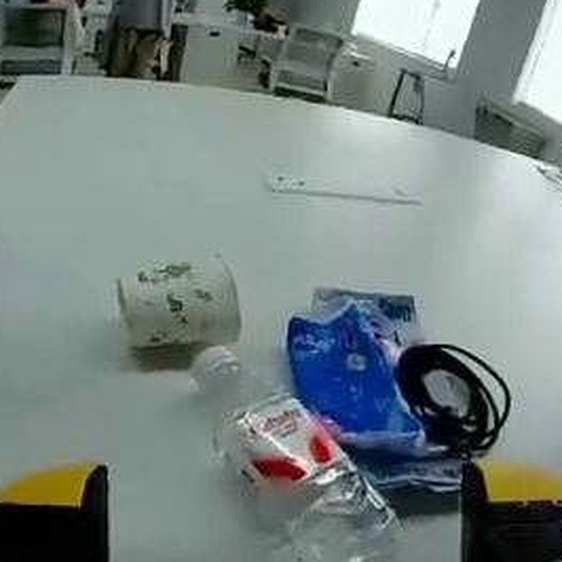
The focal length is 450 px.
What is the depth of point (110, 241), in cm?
42.8
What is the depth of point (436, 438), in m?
0.294
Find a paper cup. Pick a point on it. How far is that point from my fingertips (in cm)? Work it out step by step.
Where the fingertips would meet: pixel (277, 445), depth ≈ 12.4 cm
Paper cup: pixel (180, 303), depth ≈ 30.5 cm
Ahead = object depth - fingertip depth = 30.5 - 12.4 = 18.1 cm
Right of the fingertips ≈ -7.1 cm
Down from the fingertips ≈ -3.0 cm
Distance = sqrt(ahead^2 + right^2 + down^2) = sqrt(18.1^2 + (-7.1)^2 + (-3.0)^2) = 19.7 cm
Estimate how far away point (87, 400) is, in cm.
27.4
